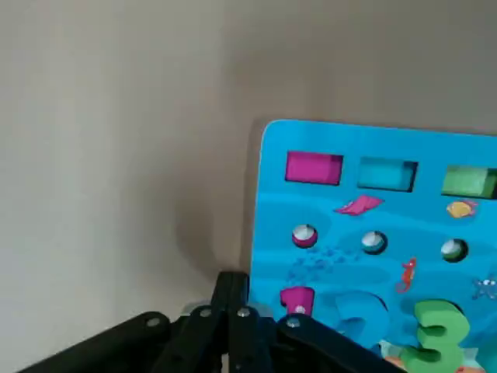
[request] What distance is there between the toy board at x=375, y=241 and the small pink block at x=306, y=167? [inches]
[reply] roughly 1.9 in
